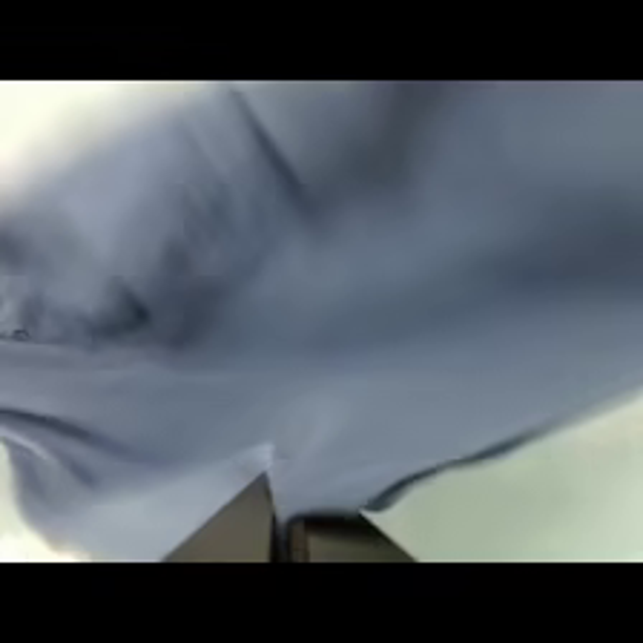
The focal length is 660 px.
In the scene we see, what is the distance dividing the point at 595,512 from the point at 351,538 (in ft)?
0.68

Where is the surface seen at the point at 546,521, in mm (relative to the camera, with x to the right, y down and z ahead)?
(128, 78, 315)

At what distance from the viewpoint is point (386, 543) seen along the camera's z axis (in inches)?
5.50

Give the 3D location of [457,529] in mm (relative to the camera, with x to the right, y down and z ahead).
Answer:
(94, 91, 348)

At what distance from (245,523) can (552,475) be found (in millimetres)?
213

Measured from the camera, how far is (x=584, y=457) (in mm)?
301

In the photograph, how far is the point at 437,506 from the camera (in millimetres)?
354

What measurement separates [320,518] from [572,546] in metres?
0.21

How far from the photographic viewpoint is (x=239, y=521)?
0.495 feet

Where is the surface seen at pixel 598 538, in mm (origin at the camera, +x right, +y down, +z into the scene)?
(145, 82, 300)

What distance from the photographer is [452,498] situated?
13.68 inches

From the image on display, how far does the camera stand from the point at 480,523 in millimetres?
339

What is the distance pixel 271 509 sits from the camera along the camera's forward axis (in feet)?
0.53

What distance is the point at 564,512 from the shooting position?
31.0 centimetres

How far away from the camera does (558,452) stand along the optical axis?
1.012 feet
